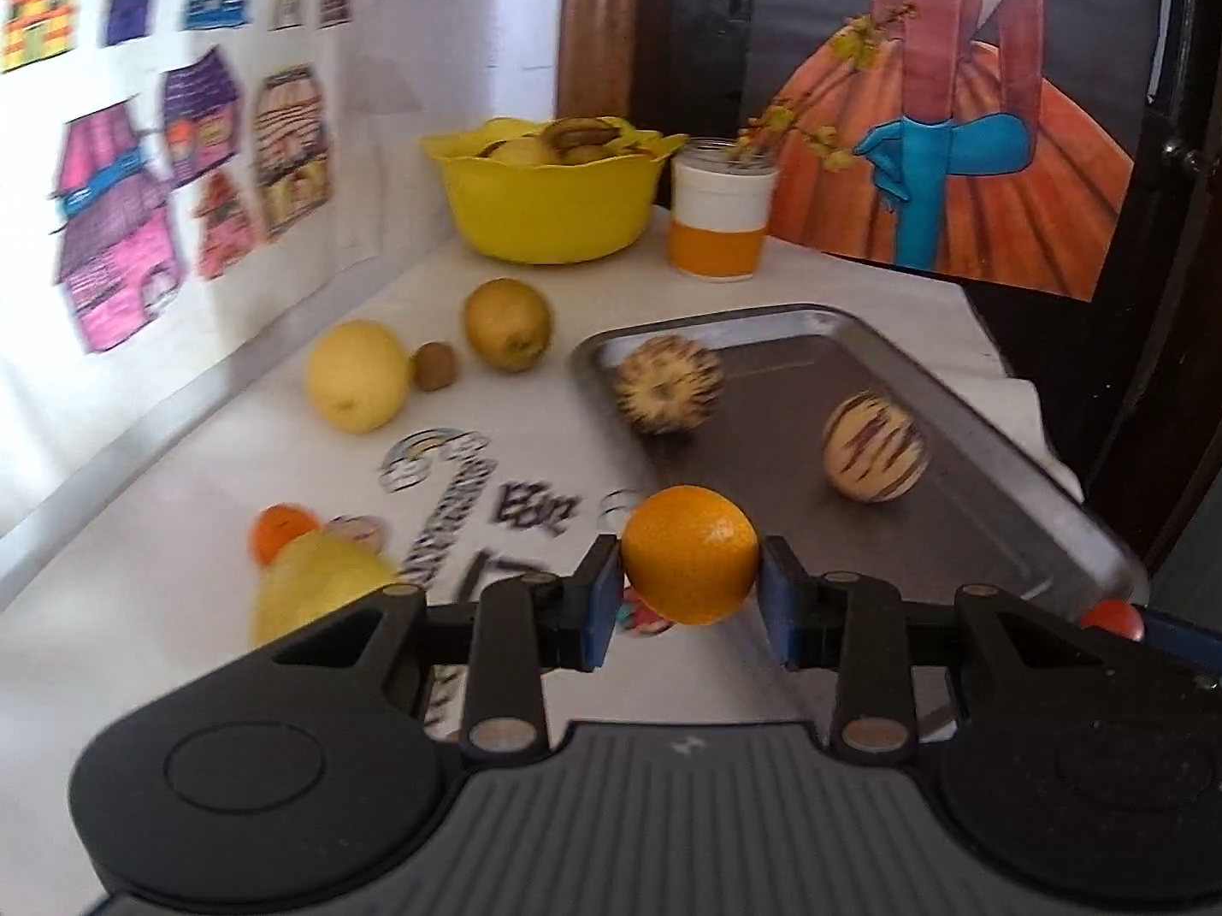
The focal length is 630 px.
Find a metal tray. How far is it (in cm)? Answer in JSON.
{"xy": [985, 516], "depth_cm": 28.1}
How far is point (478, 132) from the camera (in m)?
0.526
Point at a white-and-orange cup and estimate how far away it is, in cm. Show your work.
Position in the image: (719, 215)
Edges: (672, 201), (767, 221)
Apparent size = √((767 - 672)² + (221 - 201)²) = 97 px
Actual size ≈ 7.6 cm
Distance from the camera = focal length × actual size / apparent size = 630 × 7.6 / 97 = 49.4 cm
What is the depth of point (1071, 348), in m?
0.885
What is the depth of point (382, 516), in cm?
24.8
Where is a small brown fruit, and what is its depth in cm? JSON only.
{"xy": [434, 362], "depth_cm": 32.7}
